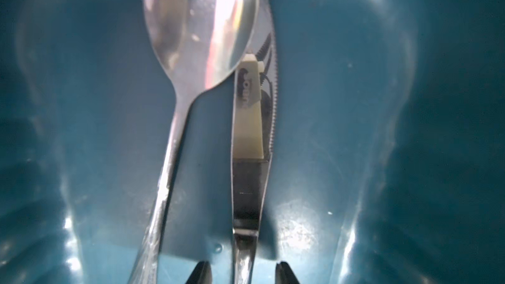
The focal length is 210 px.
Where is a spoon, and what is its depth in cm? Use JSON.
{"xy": [200, 8], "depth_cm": 6.6}
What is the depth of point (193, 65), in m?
0.074
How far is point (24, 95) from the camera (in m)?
0.075
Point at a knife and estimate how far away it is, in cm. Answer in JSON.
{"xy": [255, 91], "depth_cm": 7.9}
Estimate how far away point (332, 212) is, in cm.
9.8
